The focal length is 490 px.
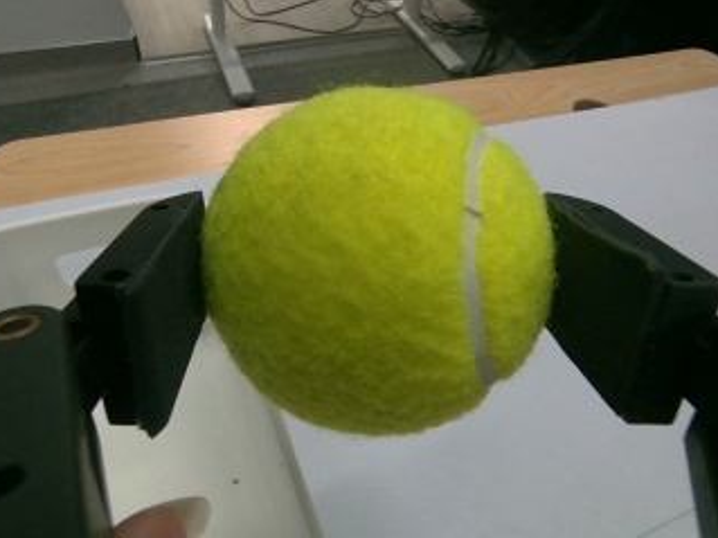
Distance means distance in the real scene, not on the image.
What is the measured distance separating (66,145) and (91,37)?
1.421 metres

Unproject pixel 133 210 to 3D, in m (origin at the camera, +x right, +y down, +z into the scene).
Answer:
(-0.096, -0.025, 0.204)

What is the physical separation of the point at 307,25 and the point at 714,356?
6.876 ft

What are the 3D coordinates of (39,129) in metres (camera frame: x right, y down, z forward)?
(-0.910, -0.397, 1.343)

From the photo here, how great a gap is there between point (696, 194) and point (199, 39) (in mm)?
1750

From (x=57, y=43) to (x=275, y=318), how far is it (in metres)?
1.821

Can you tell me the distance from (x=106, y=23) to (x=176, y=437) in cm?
167.3

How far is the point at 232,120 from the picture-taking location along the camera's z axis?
16.79 inches

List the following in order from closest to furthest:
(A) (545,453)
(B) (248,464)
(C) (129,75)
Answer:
(B) (248,464) < (A) (545,453) < (C) (129,75)

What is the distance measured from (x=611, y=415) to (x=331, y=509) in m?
0.162

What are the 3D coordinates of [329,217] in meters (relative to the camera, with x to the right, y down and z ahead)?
(-0.004, -0.007, 0.064)

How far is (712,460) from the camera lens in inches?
2.67

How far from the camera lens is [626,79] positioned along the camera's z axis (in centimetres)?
55.6

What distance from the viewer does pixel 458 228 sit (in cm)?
6.4

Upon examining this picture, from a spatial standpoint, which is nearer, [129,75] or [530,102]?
[530,102]

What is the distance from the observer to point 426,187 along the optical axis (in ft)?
0.209

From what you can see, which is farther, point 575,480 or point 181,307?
point 575,480

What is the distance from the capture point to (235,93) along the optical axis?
4.921 feet

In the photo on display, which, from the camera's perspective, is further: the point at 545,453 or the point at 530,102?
the point at 530,102

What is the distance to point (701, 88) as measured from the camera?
0.567 m

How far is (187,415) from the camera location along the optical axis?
243 mm

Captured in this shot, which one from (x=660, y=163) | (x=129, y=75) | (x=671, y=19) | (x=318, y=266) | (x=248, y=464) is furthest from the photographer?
(x=129, y=75)

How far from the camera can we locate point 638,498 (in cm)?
24.7
